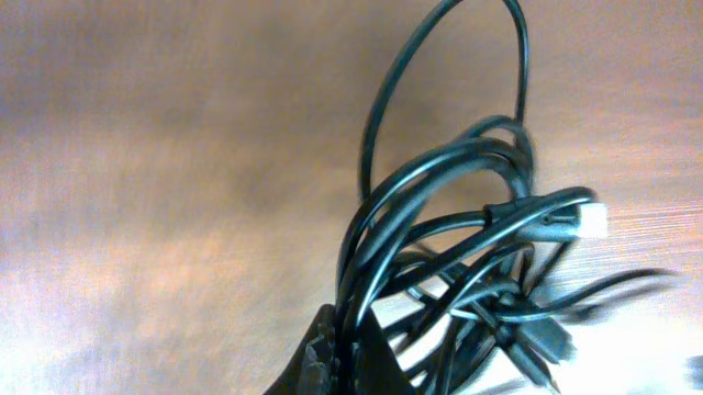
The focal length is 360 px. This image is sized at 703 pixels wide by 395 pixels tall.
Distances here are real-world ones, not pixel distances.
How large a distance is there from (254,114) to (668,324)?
351mm

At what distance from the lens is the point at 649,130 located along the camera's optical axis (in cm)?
26.3

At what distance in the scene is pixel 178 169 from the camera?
166mm

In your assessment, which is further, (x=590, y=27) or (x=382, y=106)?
(x=590, y=27)

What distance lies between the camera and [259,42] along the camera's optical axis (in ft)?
0.569

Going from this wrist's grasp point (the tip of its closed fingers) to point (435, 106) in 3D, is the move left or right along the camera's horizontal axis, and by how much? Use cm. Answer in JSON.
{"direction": "right", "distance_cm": 4.9}

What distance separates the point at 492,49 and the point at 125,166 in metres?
0.210

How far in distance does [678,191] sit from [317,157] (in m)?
0.289

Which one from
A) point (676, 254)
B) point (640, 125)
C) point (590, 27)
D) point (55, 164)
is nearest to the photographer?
point (55, 164)

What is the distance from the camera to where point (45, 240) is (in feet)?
0.497

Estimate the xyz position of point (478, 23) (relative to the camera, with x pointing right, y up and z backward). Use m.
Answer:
(0.075, 0.104, -0.211)

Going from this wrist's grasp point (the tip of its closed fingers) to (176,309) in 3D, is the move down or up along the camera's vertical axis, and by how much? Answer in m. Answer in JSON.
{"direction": "down", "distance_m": 0.020}

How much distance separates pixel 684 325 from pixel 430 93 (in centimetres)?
29.4

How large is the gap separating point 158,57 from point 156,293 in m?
0.109

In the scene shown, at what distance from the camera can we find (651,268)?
27.3cm

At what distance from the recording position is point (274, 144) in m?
0.179

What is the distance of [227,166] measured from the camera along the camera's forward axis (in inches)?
6.80

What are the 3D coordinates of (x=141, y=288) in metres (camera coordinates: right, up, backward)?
(-0.098, -0.042, -0.164)

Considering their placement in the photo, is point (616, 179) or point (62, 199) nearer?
point (62, 199)

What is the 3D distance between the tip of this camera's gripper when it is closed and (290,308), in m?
0.100

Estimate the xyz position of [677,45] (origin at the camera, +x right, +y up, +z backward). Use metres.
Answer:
(0.244, 0.115, -0.266)

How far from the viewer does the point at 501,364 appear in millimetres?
231

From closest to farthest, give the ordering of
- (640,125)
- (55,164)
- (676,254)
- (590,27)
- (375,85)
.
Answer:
(55,164) → (375,85) → (590,27) → (640,125) → (676,254)

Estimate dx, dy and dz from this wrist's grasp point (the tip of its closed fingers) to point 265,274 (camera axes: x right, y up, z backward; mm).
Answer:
(-43, -5, -86)

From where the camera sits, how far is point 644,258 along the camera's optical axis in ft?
0.885

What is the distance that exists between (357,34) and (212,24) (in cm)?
7.2

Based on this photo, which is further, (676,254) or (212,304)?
(676,254)
